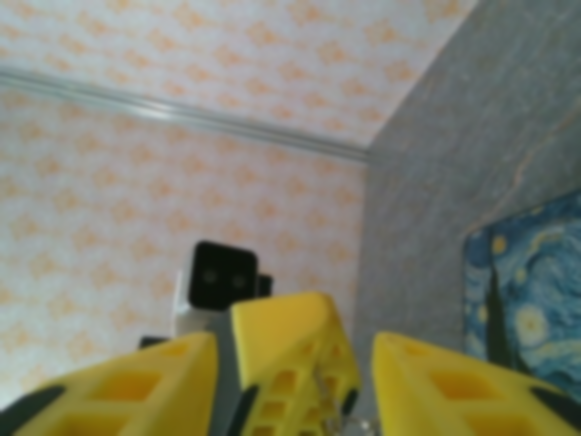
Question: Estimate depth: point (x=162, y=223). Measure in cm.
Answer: about 78.4 centimeters

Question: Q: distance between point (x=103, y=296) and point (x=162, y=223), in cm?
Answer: about 19.1 centimeters

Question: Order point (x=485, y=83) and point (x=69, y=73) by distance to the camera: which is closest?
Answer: point (x=485, y=83)

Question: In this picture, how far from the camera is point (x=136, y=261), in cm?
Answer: about 75.3 centimeters

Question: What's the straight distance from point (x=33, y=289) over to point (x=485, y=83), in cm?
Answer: about 86.1 centimeters

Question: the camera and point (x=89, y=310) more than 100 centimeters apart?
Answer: no

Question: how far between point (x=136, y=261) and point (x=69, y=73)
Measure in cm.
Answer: about 44.5 centimeters

